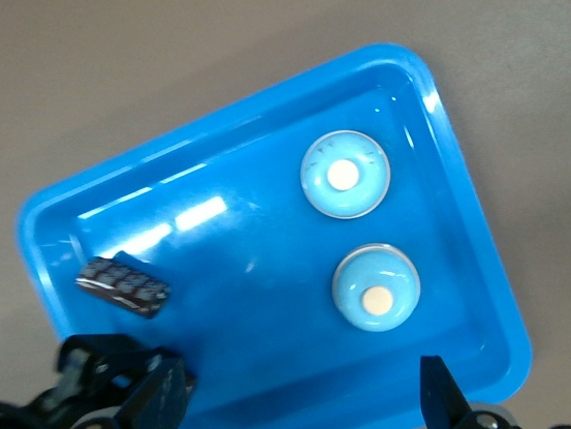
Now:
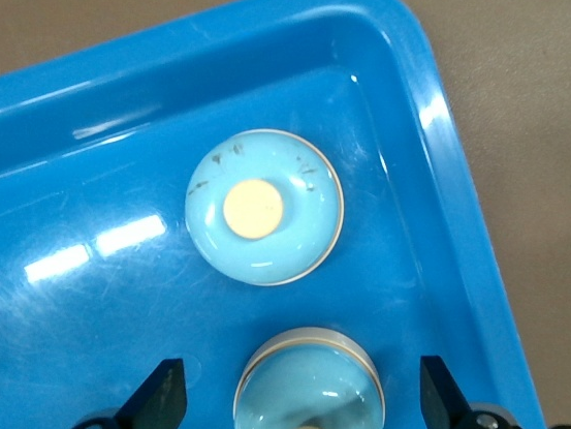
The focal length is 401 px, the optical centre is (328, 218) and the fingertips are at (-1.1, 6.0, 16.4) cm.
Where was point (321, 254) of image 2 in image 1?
[378, 199]
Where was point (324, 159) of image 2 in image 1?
[376, 145]
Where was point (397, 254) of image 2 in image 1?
[421, 198]
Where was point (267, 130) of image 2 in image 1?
[343, 131]
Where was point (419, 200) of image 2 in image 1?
[432, 163]
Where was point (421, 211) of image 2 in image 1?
[433, 170]
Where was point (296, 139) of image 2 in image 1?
[360, 134]
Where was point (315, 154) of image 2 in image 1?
[371, 143]
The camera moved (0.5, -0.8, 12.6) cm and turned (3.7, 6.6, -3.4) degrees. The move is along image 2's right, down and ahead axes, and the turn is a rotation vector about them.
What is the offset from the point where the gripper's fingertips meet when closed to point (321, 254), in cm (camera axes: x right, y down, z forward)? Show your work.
Match in image 1: (378, 199)
Lens distortion: small
Without the rotation = (378, 199) rotated by (-3.7, -6.6, 3.4) degrees = (332, 227)
Parallax in y = 227 - 254 = -27 px
Pixels from centre = 227 - 218 = 9 px
Depth = (focal length × move down - pixels from centre × move ahead) / parallax = (401 × (-0.8) - 9 × 12.6) / (-27) = (-320.8 - 113.4) / (-27) = -434.2 / (-27) = 16.1 cm
Right of the camera = (x - centre x) × depth / focal length = (321 - 328) × 16.1 / 401 = -0.3 cm
Down from the camera = (y - centre y) × depth / focal length = (254 - 218) × 16.1 / 401 = 1.4 cm
Offset = (right, down, depth) - fingertips = (-0.3, 1.4, 16.1) - (-1.1, 6.0, 16.4) = (0.8, -4.6, -0.3) cm
Would closing now pinch that exact spot? no
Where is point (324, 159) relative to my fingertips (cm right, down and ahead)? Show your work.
Match in image 1: (376, 145)
Lens distortion: small, but the shift is too small to rely on once the turn is undone
Depth by eye ≈ 15.9 cm
Right of the camera = (x - centre x) × depth / focal length = (324 - 328) × 15.9 / 401 = -0.2 cm
Down from the camera = (y - centre y) × depth / focal length = (159 - 218) × 15.9 / 401 = -2.3 cm
Offset = (right, down, depth) - fingertips = (-0.2, -2.3, 15.9) - (-1.1, 6.0, 16.4) = (0.9, -8.3, -0.5) cm
Would closing now pinch that exact spot? no
